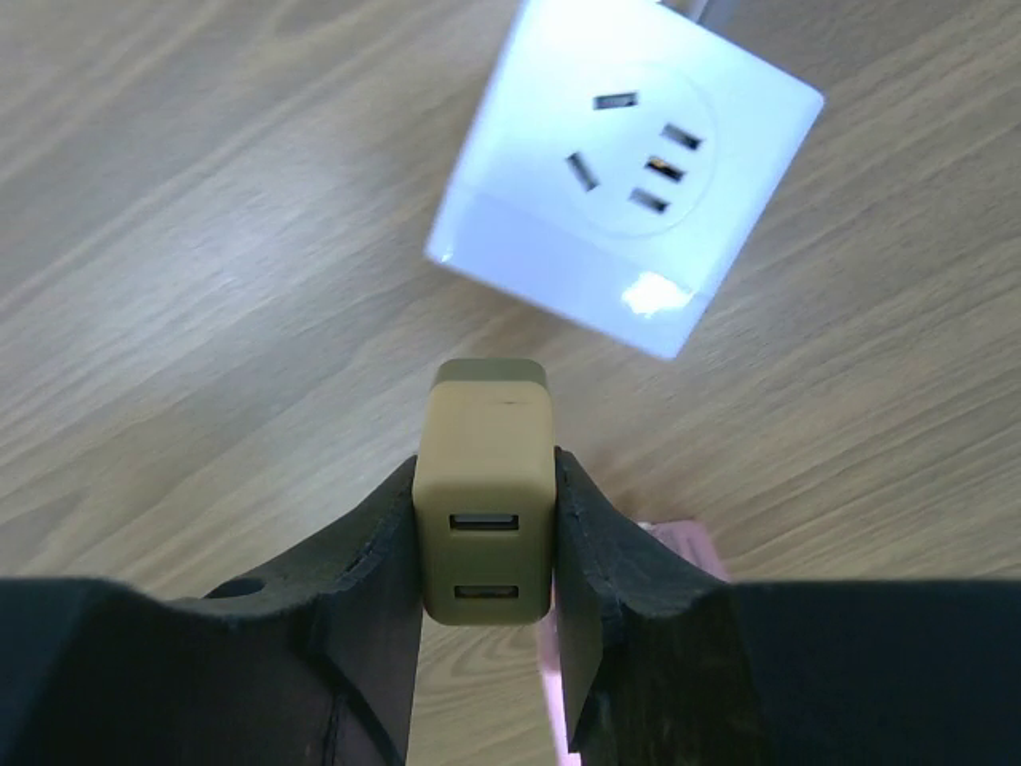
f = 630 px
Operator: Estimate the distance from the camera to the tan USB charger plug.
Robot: I'd say 11.2 cm.
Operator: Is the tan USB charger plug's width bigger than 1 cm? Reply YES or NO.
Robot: YES
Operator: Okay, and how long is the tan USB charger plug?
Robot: Roughly 5.6 cm at its longest.
